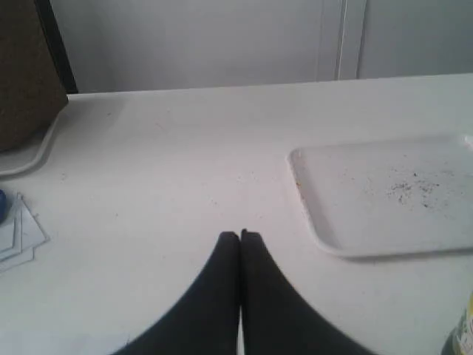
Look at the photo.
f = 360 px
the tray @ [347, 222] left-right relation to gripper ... Right.
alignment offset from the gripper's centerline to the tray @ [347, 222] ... Right: 0.114m and down: 0.118m.
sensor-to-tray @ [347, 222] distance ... 0.375m.
